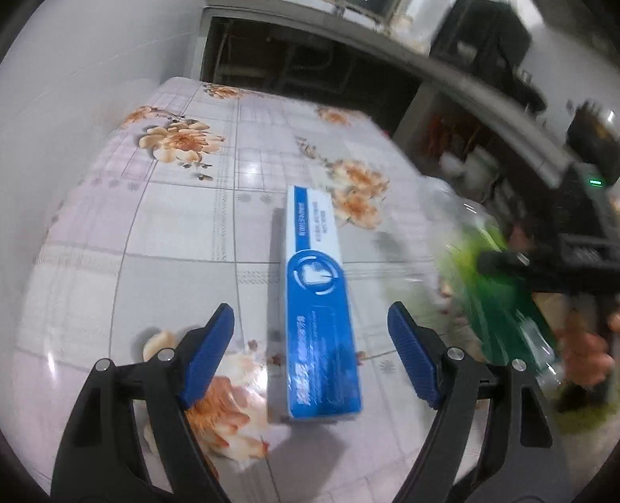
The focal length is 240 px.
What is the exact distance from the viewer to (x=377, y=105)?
1.353 m

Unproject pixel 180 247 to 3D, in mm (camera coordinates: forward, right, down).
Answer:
(183, -109, -3)

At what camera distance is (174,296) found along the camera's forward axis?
0.514 ft

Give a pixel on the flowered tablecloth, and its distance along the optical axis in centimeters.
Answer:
(173, 230), 18.9 centimeters

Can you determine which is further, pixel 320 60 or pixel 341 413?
pixel 320 60

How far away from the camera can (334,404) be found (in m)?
0.119

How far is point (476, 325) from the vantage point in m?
0.156

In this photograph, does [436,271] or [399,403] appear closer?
[399,403]

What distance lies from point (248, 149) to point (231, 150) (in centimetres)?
2.5

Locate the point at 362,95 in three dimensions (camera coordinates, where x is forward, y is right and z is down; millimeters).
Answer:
(1248, 327, -965)

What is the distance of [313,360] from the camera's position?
133 millimetres

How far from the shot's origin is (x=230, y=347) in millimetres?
152

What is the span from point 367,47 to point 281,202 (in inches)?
39.88

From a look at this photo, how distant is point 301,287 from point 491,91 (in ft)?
2.820

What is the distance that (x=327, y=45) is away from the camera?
809 millimetres

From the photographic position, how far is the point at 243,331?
163 mm

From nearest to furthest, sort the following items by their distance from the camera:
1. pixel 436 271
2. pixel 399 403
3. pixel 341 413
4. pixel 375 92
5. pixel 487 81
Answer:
pixel 341 413 < pixel 399 403 < pixel 436 271 < pixel 487 81 < pixel 375 92

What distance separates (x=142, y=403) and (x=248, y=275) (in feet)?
0.429
